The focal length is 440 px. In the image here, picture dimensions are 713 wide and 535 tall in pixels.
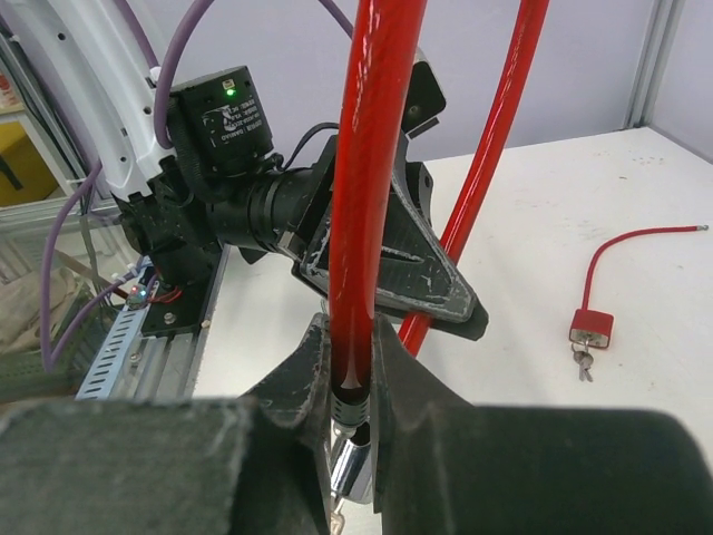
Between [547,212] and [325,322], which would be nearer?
[325,322]

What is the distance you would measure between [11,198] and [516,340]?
295.8 centimetres

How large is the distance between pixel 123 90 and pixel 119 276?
0.35 metres

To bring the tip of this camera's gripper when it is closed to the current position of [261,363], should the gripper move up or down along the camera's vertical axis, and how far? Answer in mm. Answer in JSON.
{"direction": "down", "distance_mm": 77}

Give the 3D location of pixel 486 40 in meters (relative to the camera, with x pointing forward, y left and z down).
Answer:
(0.703, -0.209, -0.376)

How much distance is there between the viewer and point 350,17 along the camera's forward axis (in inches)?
26.26

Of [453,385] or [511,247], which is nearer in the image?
[453,385]

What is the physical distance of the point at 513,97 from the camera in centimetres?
21.1

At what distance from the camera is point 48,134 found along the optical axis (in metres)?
0.67

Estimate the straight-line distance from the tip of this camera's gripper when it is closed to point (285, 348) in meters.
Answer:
0.32

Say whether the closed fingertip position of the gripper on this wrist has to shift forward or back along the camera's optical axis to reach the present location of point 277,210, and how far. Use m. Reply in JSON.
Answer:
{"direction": "forward", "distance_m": 0.113}

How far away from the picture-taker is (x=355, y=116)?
84 millimetres

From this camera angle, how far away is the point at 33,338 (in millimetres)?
779

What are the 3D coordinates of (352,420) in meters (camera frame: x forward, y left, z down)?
(0.128, 0.002, 0.044)

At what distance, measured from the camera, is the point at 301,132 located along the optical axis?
774 millimetres

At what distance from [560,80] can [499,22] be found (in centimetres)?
15.6

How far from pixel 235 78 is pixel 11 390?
85.1 cm

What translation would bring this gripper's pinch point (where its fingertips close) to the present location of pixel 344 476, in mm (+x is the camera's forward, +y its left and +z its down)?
(28, 4, 67)

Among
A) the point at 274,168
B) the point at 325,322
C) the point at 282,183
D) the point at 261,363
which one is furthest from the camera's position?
the point at 261,363

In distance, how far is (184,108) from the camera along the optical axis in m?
0.25

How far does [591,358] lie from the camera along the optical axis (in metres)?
0.39

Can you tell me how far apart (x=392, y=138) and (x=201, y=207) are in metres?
0.27

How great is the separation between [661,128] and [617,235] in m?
0.37

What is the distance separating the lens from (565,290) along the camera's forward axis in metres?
0.46

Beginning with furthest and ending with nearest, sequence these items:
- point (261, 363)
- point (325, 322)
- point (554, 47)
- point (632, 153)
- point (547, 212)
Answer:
point (554, 47) → point (632, 153) → point (547, 212) → point (261, 363) → point (325, 322)

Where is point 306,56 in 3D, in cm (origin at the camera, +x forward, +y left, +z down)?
(69.7, 8.3, -34.6)

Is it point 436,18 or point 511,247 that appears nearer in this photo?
point 511,247
